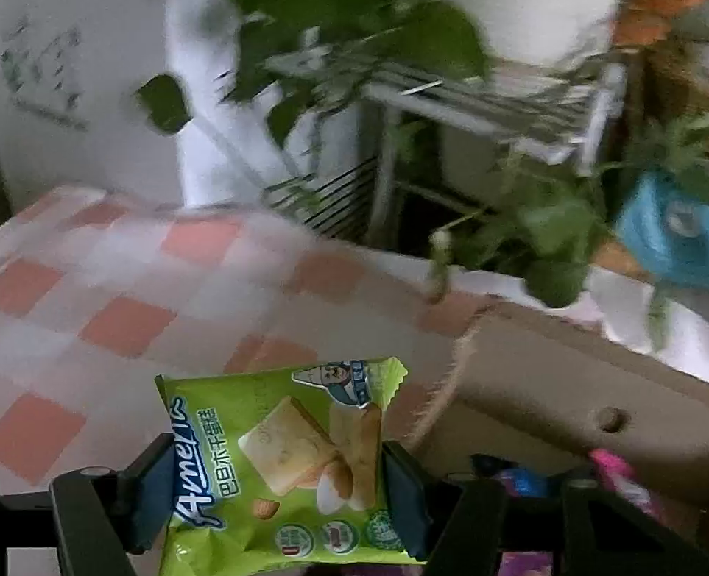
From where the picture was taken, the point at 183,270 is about 41.9 centimetres away.
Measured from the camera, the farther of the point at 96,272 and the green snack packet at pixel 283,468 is the point at 96,272.
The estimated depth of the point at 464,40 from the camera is 27.7 centimetres.
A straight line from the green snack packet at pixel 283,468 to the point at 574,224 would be 27.4 centimetres long.
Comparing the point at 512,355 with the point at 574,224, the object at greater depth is the point at 574,224.
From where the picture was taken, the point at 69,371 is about 32.4 centimetres away.
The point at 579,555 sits 6.5 centimetres from the camera.
